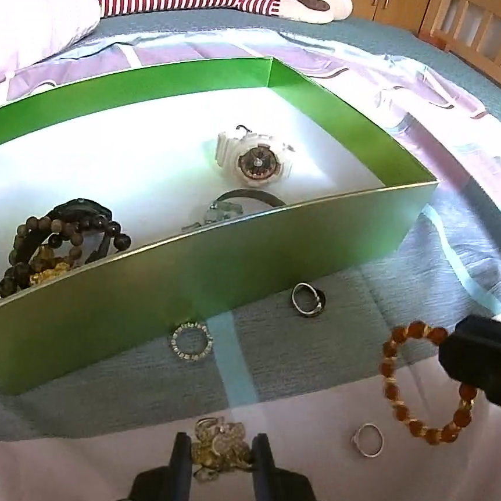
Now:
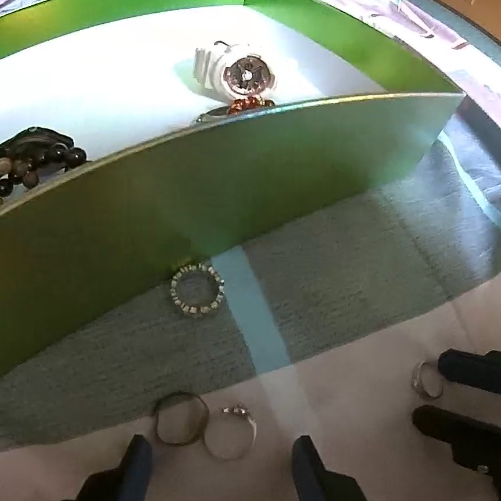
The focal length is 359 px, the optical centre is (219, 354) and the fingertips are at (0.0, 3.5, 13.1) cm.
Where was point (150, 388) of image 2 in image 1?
[148, 408]
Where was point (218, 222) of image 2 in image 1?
[216, 293]
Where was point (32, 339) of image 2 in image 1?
[66, 362]
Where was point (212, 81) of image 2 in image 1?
[229, 165]
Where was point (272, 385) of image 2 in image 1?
[240, 416]
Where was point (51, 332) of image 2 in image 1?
[81, 360]
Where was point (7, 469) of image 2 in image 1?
[30, 453]
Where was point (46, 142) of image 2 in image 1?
[90, 212]
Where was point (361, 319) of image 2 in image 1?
[321, 377]
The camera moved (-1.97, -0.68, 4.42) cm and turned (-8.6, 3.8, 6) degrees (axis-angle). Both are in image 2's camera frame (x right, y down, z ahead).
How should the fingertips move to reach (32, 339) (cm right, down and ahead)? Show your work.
In image 1: (66, 362)
Lens distortion: too large to triangulate
Depth by eye ≈ 11.6 cm
Right of the camera ≈ -6.7 cm
Down from the camera ≈ -0.5 cm
Offset = (right, down, depth) - fingertips = (-6.7, -0.5, 11.6) - (0.0, 3.5, 13.1) = (-6.7, -4.0, -1.5) cm
Would the fingertips close on that exact spot? no
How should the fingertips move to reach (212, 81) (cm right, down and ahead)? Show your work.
In image 1: (229, 165)
Lens distortion: noticeable, but triangulation still works here
Without the rotation = (229, 165) rotated by (8.6, -3.8, -6) degrees = (180, 90)
Disparity in x = 180 - 212 = -32 px
Pixels from centre = 180 - 219 = -39 px
Depth = (focal length * move right - pixels from centre * move ahead) / disparity = (359 * (-1.97) - (-39) * 4.42) / (-32) = (-707.23 - (-172.38)) / (-32) = -534.85 / (-32) = 16.7 cm
Right of the camera ≈ -0.4 cm
Down from the camera ≈ -16.2 cm
Offset = (right, down, depth) - fingertips = (-0.4, -16.2, 16.7) - (0.0, 3.5, 13.1) = (-0.4, -19.7, 3.6) cm
Would the fingertips close on that exact spot? no
